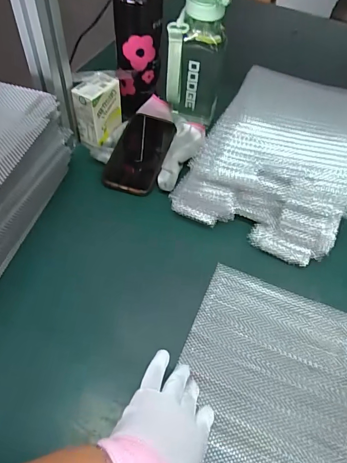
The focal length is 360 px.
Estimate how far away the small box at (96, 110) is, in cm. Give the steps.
Edges: (94, 75), (94, 146)
Real size ≈ 11.5 cm
Size in pixels = 146 - 75 = 71 px
Distance from the camera = focal length × real size / size in pixels = 360 × 11.5 / 71 = 58.3 cm
